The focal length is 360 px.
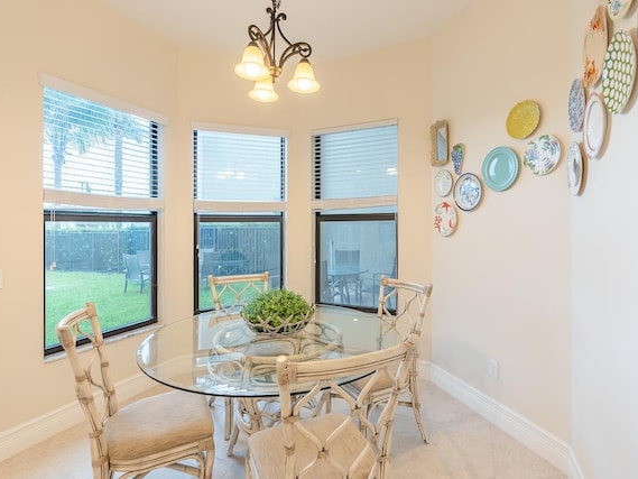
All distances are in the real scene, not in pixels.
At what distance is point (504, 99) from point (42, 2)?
9.96 feet

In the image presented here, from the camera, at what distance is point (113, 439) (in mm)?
1511

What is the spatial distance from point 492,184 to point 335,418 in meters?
1.84

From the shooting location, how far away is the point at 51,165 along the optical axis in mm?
2421

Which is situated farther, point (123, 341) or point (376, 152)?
point (376, 152)

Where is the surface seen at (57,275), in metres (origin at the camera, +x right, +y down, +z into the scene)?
(-1.81, 0.25, 2.51)

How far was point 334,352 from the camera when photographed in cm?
188

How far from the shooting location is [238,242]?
354cm

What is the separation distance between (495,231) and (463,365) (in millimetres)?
1060

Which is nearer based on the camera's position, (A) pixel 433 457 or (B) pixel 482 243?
(A) pixel 433 457

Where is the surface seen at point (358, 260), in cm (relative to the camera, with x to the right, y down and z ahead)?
(39, 21, 351)

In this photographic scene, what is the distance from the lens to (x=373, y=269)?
3.43 meters

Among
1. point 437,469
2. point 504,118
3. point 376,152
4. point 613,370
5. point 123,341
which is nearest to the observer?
point 613,370

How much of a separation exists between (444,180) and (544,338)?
1374 millimetres

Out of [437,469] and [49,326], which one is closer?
[437,469]

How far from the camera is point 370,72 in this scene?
3297 mm

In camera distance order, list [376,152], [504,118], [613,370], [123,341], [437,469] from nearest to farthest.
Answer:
[613,370] < [437,469] < [504,118] < [123,341] < [376,152]

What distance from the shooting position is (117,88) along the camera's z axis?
2.75m

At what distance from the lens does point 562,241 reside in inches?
77.6

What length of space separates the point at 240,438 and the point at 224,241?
1.79 meters

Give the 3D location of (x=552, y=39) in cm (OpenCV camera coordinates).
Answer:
(134, -114, 202)

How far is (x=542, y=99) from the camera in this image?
210cm

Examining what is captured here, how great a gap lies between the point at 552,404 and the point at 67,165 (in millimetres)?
3450
